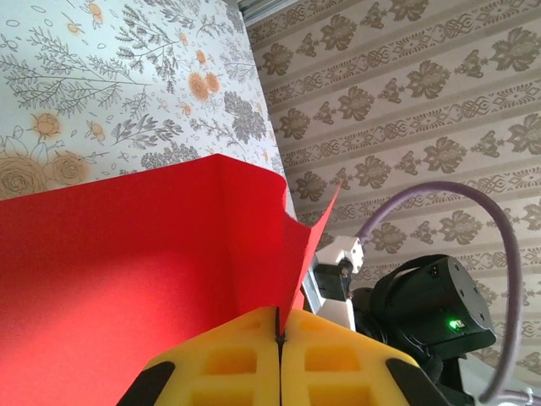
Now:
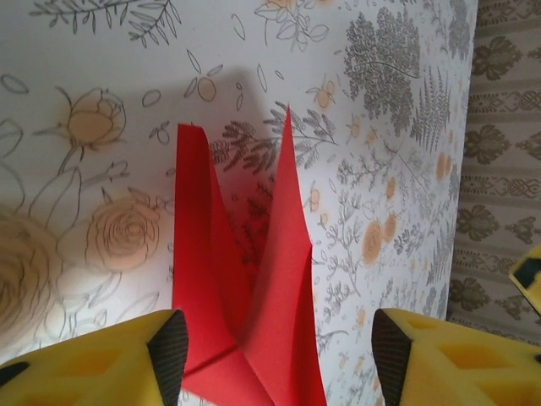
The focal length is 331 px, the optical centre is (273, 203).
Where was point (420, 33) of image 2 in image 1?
[197, 147]
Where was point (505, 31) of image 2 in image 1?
[293, 104]
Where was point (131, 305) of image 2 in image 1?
out of view
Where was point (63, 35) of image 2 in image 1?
out of view
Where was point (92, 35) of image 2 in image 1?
out of view
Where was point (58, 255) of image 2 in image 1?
out of view
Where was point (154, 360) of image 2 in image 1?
on the gripper
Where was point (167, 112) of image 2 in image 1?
out of view
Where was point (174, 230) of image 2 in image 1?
out of view
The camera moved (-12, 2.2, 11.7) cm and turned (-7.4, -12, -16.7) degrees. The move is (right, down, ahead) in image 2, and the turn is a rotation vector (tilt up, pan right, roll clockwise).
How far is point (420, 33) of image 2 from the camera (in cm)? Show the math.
Match in image 1: (197, 147)
Lens distortion: small
Without the rotation = (197, 147) rotated by (7.4, 12, 16.7) degrees = (291, 94)
Shift in x = 291 - 420 = -129 px
Pixels from centre = 291 - 273 = 18 px
Depth = (focal length * move right - pixels from centre * move ahead) / shift = (331 * (-12) - 18 * 11.7) / (-129) = (-3972 - 210.6) / (-129) = -4182.6 / (-129) = 32.4 cm
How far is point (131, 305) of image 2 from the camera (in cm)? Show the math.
Match in image 1: out of view, so can't triangulate
Depth ~ 12.1 cm
